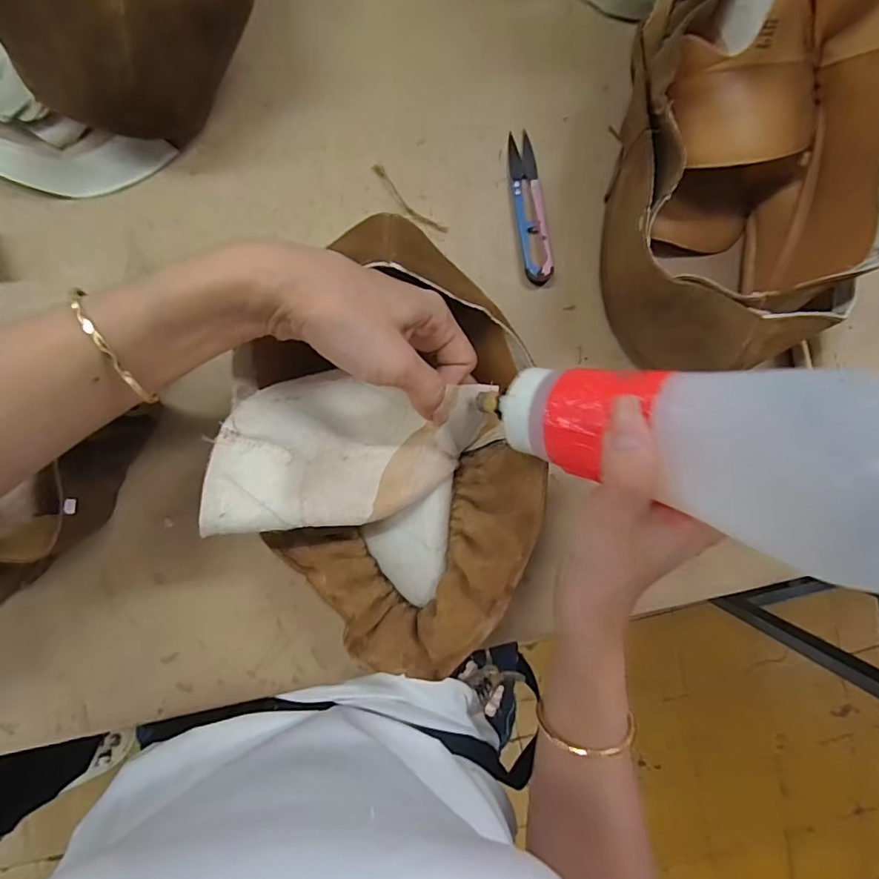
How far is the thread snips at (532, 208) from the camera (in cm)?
34.1
